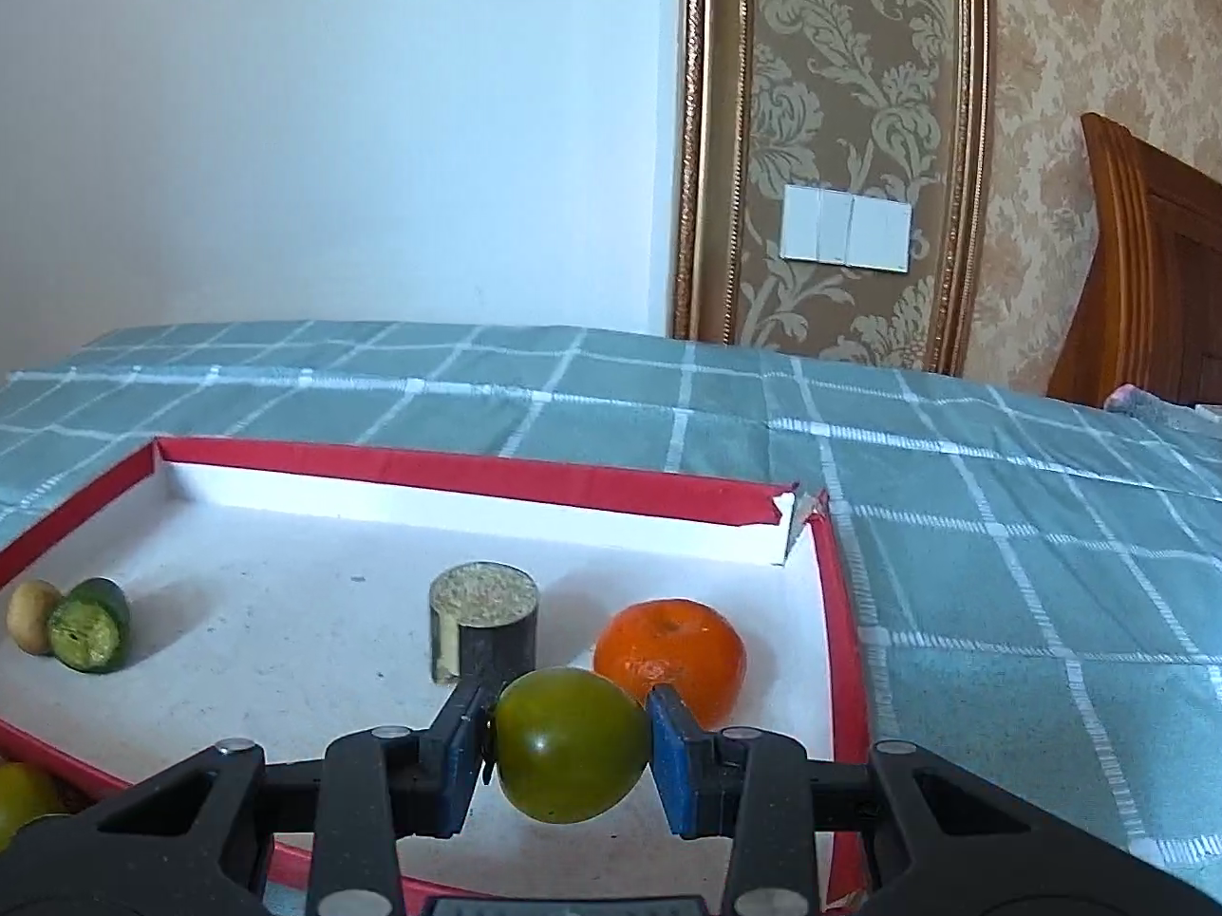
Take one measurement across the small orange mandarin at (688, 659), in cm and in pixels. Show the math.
Actual size ≈ 4.3 cm
Endpoints: (604, 628), (743, 680)
Size in pixels = √((743 - 604)² + (680 - 628)²) = 148 px
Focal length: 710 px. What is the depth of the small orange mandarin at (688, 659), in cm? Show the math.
Distance = focal length · actual size / size in pixels = 710 · 4.3 / 148 = 20.6 cm
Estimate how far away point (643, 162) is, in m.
0.77
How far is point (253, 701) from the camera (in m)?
0.21
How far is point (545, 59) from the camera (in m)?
0.70
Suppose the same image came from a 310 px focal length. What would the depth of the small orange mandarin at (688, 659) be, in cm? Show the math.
Distance = focal length · actual size / size in pixels = 310 · 4.3 / 148 = 9.0 cm
